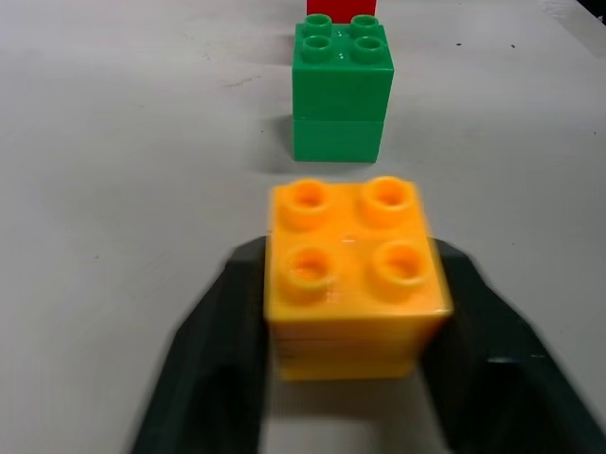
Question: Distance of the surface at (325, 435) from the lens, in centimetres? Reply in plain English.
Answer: From the viewpoint of this photo, the surface at (325, 435) is 8.3 centimetres away.

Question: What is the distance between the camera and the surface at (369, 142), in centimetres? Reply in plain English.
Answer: Relative to the camera, the surface at (369, 142) sits at a depth of 14.1 centimetres.

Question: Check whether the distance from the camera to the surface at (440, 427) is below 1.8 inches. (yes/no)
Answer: No.

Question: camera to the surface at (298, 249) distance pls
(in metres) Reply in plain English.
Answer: The surface at (298, 249) sits 0.071 metres from the camera.

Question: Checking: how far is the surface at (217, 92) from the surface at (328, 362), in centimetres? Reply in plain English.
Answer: The 3D distance between the surface at (217, 92) and the surface at (328, 362) comes to 14.9 centimetres.

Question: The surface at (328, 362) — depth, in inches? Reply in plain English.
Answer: Relative to the camera, the surface at (328, 362) sits at a depth of 3.2 inches.

